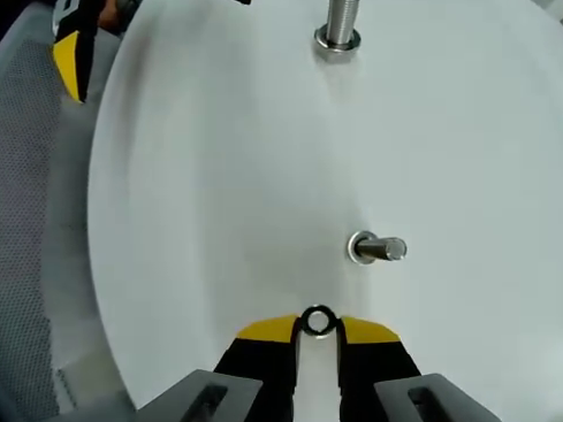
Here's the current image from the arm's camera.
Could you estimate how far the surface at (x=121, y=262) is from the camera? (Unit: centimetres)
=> 15.7 centimetres
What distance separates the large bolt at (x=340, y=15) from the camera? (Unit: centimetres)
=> 12.0 centimetres
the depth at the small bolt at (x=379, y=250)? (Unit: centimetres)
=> 9.5 centimetres
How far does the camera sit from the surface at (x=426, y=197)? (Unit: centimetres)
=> 14.3 centimetres
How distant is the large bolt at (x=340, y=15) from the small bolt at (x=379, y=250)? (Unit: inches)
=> 5.9 inches
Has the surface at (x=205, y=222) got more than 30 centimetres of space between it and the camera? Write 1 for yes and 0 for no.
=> 0
